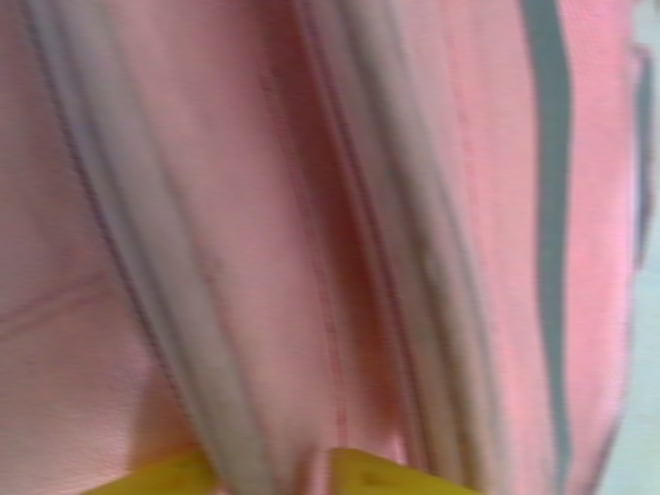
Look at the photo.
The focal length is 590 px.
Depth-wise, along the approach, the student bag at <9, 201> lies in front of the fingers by 11 millimetres.
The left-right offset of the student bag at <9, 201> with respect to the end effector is 38 millimetres to the left.
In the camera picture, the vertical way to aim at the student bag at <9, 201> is up.
